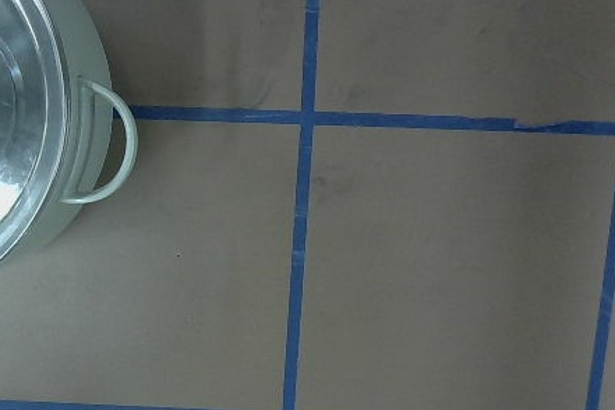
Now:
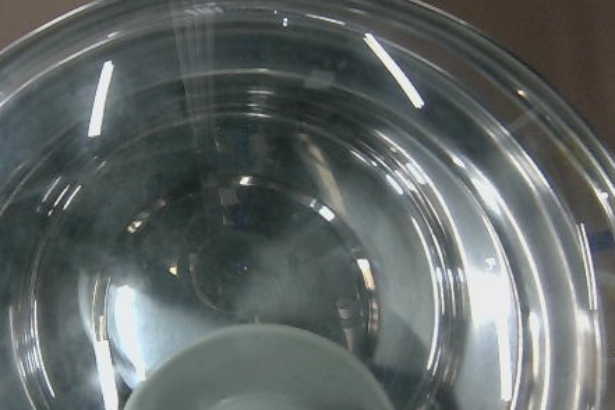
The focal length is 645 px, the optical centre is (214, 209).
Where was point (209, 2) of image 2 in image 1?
out of view
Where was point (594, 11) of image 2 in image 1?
out of view
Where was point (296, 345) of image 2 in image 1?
out of view
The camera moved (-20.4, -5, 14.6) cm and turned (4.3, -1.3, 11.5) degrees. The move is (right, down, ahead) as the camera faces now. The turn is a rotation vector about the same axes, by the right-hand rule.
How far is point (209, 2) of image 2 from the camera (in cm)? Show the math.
Same point in image 1: out of view, so can't triangulate
Estimated depth ≈ 20.0 cm
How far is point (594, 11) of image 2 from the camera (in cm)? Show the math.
Same point in image 1: out of view, so can't triangulate
Estimated depth ≈ 32.9 cm
